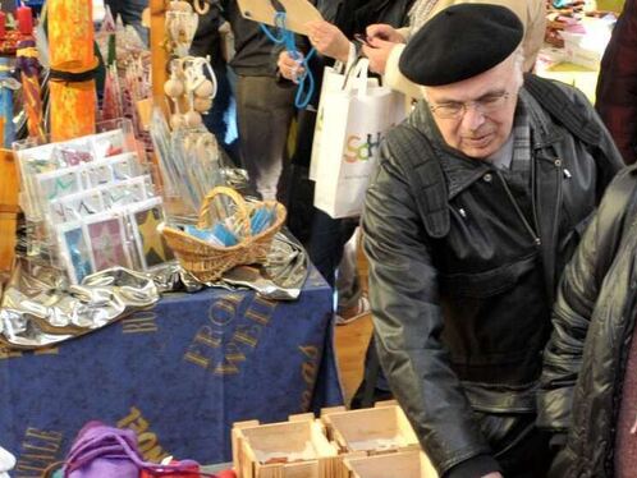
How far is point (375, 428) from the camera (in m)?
2.60
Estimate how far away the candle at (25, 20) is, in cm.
431.2
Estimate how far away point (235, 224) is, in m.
3.35
